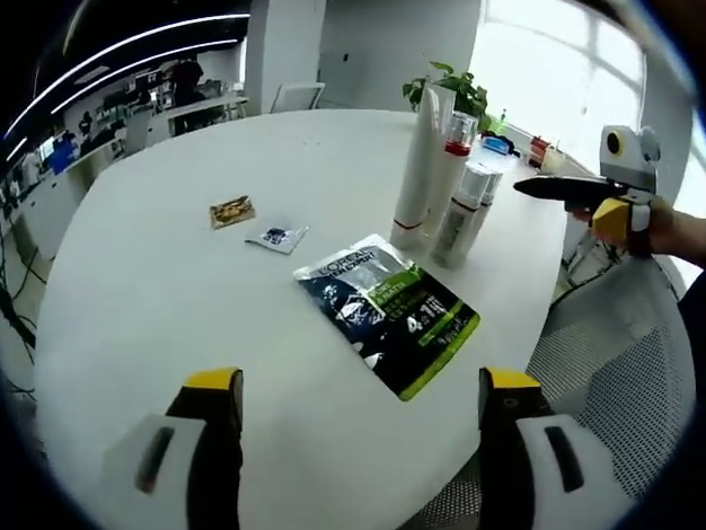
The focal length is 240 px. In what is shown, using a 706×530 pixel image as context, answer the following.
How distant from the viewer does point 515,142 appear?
1637 millimetres

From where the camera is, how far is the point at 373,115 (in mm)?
1020

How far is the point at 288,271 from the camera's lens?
0.793 feet

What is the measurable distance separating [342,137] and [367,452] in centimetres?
71.9

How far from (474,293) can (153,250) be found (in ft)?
1.343

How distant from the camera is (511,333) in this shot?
0.210 metres

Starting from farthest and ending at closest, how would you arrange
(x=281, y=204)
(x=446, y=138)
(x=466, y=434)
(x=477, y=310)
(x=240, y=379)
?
(x=281, y=204) > (x=477, y=310) > (x=446, y=138) > (x=466, y=434) > (x=240, y=379)

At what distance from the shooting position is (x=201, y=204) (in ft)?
1.036

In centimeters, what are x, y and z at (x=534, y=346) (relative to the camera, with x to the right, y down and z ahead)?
(20.2, 9.2, 19.7)

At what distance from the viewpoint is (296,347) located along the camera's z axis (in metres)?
0.184

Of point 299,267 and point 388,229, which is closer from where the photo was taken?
point 299,267

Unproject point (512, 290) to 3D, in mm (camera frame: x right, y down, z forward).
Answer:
(206, 33, 256)

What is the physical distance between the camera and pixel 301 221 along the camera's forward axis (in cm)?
30.4

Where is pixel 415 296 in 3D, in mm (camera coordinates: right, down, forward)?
(62, 31, 230)

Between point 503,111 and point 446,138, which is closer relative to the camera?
point 446,138

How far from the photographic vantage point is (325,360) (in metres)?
0.179

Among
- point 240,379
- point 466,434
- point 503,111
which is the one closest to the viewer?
point 240,379

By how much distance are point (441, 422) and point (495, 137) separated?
1.386 meters

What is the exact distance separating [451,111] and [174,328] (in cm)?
34.4

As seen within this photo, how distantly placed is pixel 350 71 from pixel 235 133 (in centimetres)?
289.4

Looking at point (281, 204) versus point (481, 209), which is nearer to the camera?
point (481, 209)

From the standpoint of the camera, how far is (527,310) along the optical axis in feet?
0.766

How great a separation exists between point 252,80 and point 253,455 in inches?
124.97
